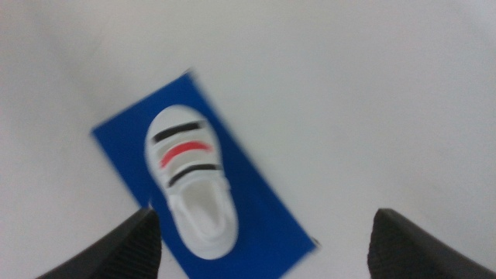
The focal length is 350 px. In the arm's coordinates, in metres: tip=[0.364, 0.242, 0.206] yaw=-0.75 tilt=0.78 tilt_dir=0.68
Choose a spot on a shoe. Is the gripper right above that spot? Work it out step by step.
Shoe: at (190, 182)
Going straight down, the gripper lands at: (225, 271)
Error right in the image: about -0.031 m
Error up in the image: about 0.053 m
Image right, in the arm's axes = (cos(yaw), sin(yaw)) = (cos(-0.75), sin(-0.75)) = (0.732, -0.682)
Image up, in the arm's axes = (-sin(yaw), cos(yaw)) = (0.682, 0.732)
Move = error right * image right + error up * image up = -0.031 * (0.732, -0.682) + 0.053 * (0.682, 0.732) = (0.013, 0.060) m
Target = tip + move = (0.364, 0.242) + (0.013, 0.060) = (0.377, 0.302) m
Length of the move = sqrt(0.013^2 + 0.060^2) = 0.061 m
Lined up (within 0.02 m)? 0.061 >= 0.02, so no
